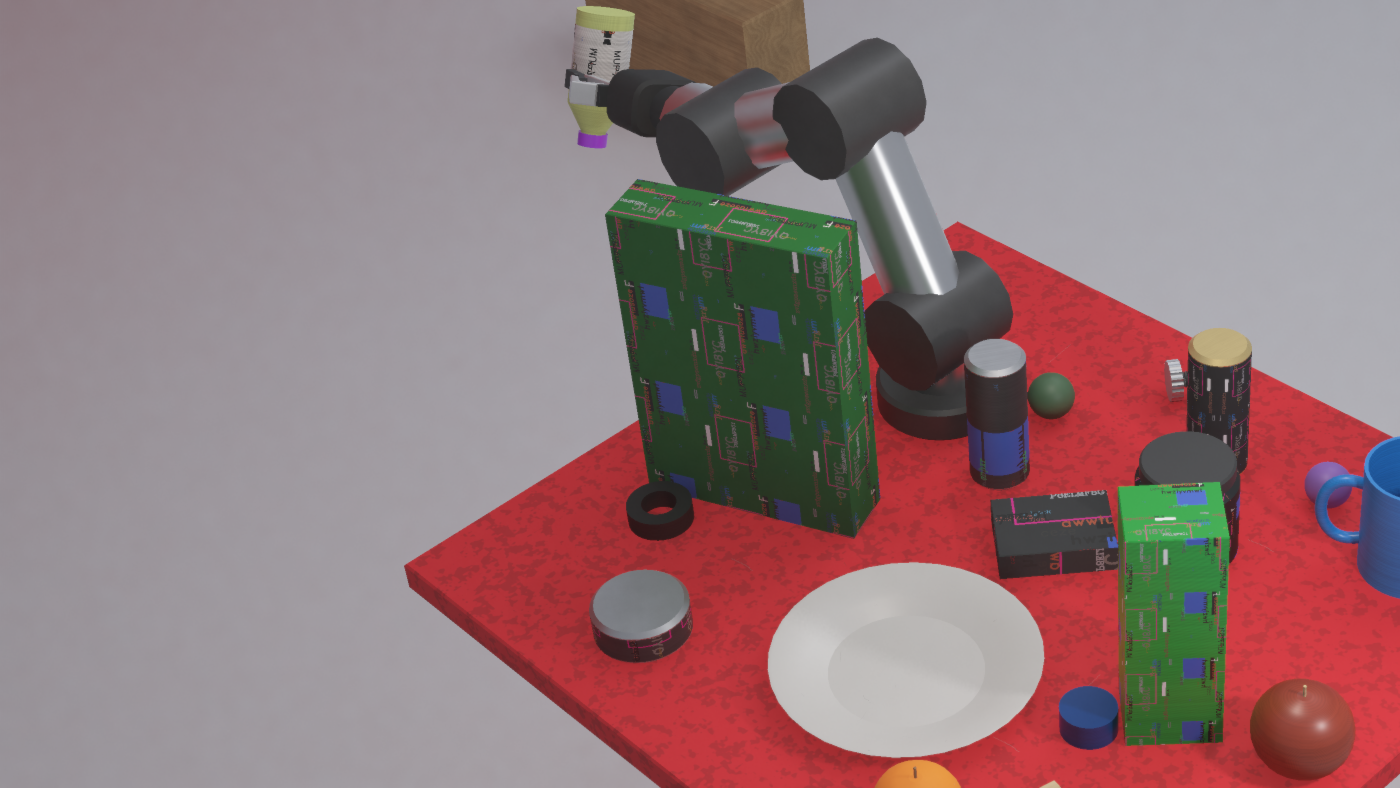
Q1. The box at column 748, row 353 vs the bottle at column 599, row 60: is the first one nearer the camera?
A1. Yes.

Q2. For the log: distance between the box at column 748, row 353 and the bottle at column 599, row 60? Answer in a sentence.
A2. The real-world distance between the box at column 748, row 353 and the bottle at column 599, row 60 is approximately 0.5 meters.

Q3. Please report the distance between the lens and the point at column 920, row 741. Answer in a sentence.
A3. The depth of the point at column 920, row 741 is 1.8 meters.

